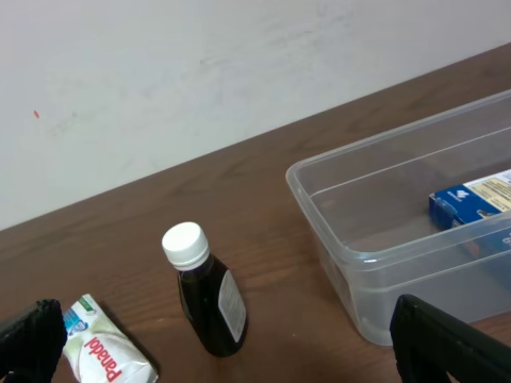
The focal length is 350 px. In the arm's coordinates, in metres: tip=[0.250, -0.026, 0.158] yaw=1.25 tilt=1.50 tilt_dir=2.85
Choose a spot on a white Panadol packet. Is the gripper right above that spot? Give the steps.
White Panadol packet: at (106, 351)
Spot straight below the gripper: below the picture
Gap right in the picture ≈ -0.138 m
Gap up in the picture ≈ 0.109 m
Picture right, in the arm's axes = (cos(yaw), sin(yaw)) = (cos(1.25), sin(1.25)) = (0.315, 0.949)
Picture up, in the arm's axes = (-sin(yaw), cos(yaw)) = (-0.949, 0.315)
Move = gap right × picture right + gap up × picture up = -0.138 × (0.315, 0.949) + 0.109 × (-0.949, 0.315) = (-0.147, -0.097) m
Target = tip + move = (0.250, -0.026) + (-0.147, -0.097) = (0.103, -0.123) m
Length of the move = √((-0.147)² + (-0.097)²) = 0.176 m
Lined up (within 0.02 m)? 0.176 ≥ 0.02, so no
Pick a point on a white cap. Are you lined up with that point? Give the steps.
White cap: at (185, 246)
Spot straight below the gripper: below the picture
Gap right in the picture ≈ -0.043 m
Gap up in the picture ≈ 0.117 m
Picture right, in the arm's axes = (cos(yaw), sin(yaw)) = (cos(1.25), sin(1.25)) = (0.315, 0.949)
Picture up, in the arm's axes = (-sin(yaw), cos(yaw)) = (-0.949, 0.315)
Move = gap right × picture right + gap up × picture up = -0.043 × (0.315, 0.949) + 0.117 × (-0.949, 0.315) = (-0.125, -0.004) m
Target = tip + move = (0.250, -0.026) + (-0.125, -0.004) = (0.125, -0.030) m
Length of the move = √((-0.125)² + (-0.004)²) = 0.125 m
Lined up (within 0.02 m)? 0.125 ≥ 0.02, so no
